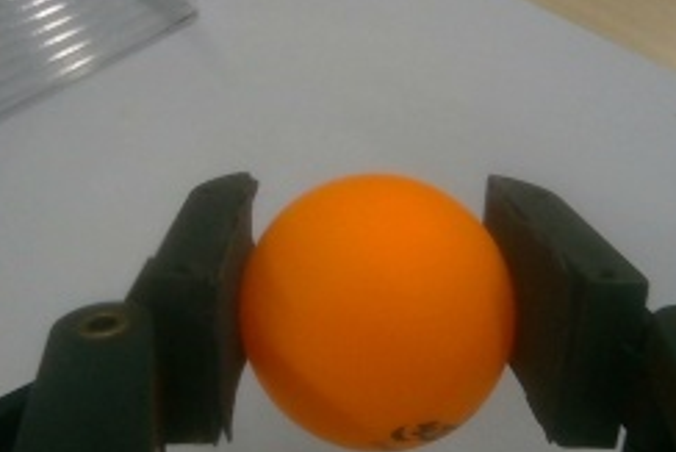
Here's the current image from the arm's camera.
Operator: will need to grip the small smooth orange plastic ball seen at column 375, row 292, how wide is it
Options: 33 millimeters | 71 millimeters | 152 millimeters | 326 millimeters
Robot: 33 millimeters
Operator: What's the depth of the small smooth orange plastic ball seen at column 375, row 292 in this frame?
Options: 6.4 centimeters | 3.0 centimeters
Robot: 6.4 centimeters
